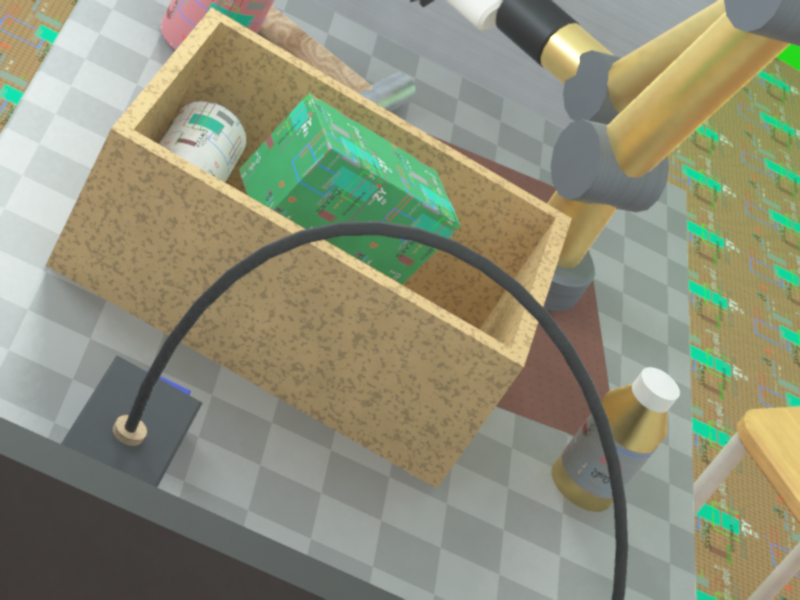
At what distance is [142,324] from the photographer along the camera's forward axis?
1.22m

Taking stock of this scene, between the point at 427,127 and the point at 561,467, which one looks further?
the point at 427,127

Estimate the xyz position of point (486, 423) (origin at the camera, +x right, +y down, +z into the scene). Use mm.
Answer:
(62, 88, 1320)

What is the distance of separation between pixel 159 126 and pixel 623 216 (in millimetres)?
495

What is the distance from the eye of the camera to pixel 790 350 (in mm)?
3585

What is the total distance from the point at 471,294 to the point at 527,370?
72 mm

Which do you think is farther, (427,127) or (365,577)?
(427,127)

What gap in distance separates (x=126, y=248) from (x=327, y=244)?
134 millimetres

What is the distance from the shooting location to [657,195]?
1.42 m

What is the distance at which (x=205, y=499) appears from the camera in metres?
1.13

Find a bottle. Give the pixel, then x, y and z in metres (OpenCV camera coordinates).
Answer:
[632, 435], at (0.158, 0.092, 1.258)

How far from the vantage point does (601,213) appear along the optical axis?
1.42 m

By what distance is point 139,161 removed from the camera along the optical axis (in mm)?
1162

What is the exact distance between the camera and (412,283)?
4.551 ft

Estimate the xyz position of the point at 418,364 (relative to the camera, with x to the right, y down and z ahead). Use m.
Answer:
(0.012, 0.042, 1.192)

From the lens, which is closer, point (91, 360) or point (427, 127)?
point (91, 360)

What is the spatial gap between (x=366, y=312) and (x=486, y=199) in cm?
19.4

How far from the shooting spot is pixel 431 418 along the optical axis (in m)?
1.21
